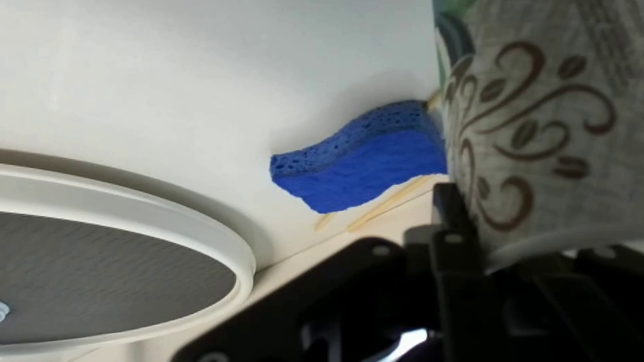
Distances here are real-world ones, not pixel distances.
The distance from point (102, 244) to point (160, 339) is 36.4 centimetres.
Judging by eye, point (83, 261) is 43.4 centimetres from the camera.
The camera sees point (30, 264) at a depth of 43.1 centimetres.
The camera depth at point (160, 339) is 72.1 centimetres.
The z-distance from the camera to point (222, 91) is 28.7 centimetres.
